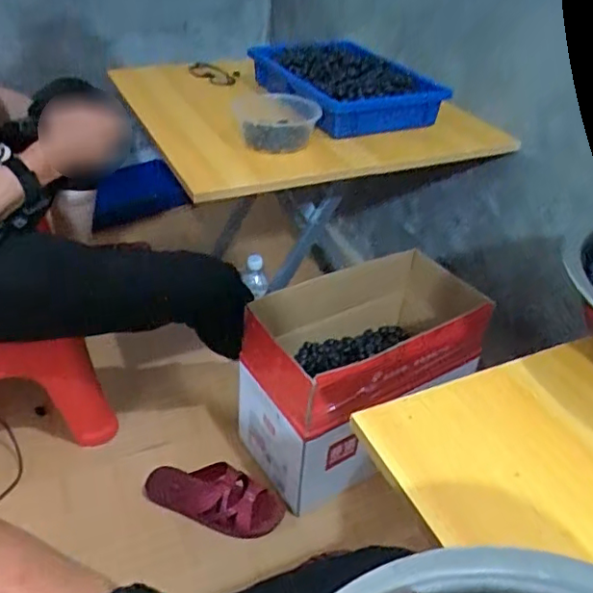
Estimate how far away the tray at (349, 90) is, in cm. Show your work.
Edges: (252, 47), (421, 127)
Real size across the view ≈ 36.4 cm
Size in the image = √((421 - 252)² + (127 - 47)²) = 187 px
Focal length ≈ 580 px
Distance = focal length · real size / size in the image = 580 · 36.4 / 187 = 112.9 cm
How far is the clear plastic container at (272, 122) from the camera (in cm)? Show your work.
Edges: (233, 112), (322, 112)
Real size across the view ≈ 15.3 cm
Size in the image = 322 - 233 = 89 px
Distance = focal length · real size / size in the image = 580 · 15.3 / 89 = 99.7 cm
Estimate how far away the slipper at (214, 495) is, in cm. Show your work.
Edges: (156, 468), (279, 524)
Real size across the view ≈ 22.5 cm
Size in the image = √((279 - 156)² + (524 - 468)²) = 135 px
Distance = focal length · real size / size in the image = 580 · 22.5 / 135 = 96.7 cm
